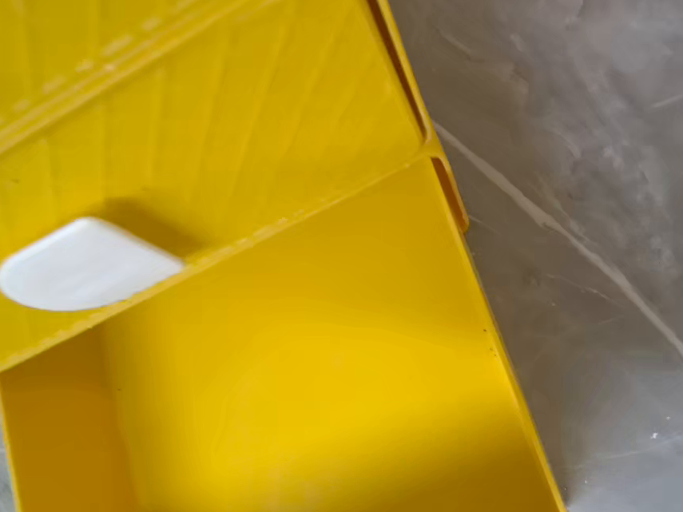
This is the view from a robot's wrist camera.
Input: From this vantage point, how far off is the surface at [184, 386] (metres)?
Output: 0.255 m
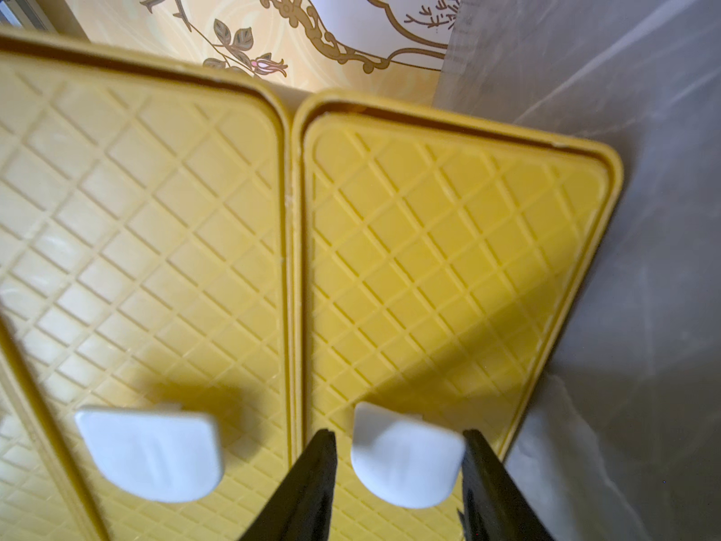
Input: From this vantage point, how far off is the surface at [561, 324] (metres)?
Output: 0.080 m
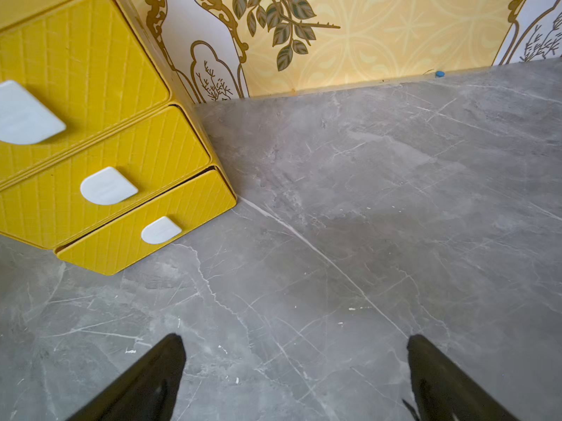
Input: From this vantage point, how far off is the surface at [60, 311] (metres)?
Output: 0.295 m
